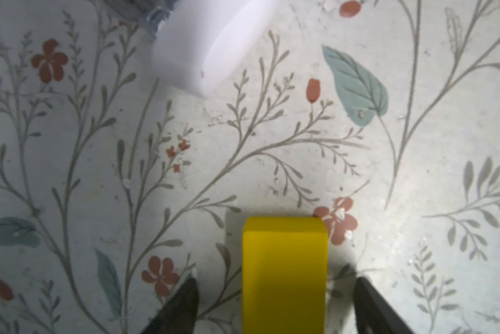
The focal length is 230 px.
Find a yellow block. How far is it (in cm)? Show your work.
Pixel: (285, 244)
Opposite edges: (242, 291), (325, 292)
Span in pixels = √((325 − 242)² + (292 − 291)²) = 83 px
Actual span ≈ 2.9 cm
Distance from the camera = focal length × actual span / span in pixels = 230 × 2.9 / 83 = 8.0 cm
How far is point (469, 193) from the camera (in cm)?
9.4
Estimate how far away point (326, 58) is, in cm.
8.9
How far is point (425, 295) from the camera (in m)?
0.098
